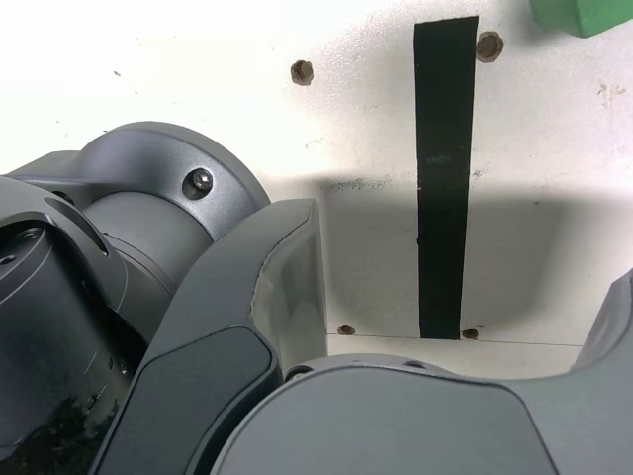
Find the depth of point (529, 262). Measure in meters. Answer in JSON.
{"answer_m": 0.17}
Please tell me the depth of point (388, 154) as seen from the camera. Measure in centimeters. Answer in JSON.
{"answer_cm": 15}
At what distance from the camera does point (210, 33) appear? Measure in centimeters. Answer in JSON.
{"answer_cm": 14}
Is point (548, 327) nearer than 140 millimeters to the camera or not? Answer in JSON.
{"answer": false}
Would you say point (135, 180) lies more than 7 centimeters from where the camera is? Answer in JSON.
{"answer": true}
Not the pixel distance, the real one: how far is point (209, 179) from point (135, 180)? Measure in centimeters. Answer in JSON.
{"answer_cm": 3}
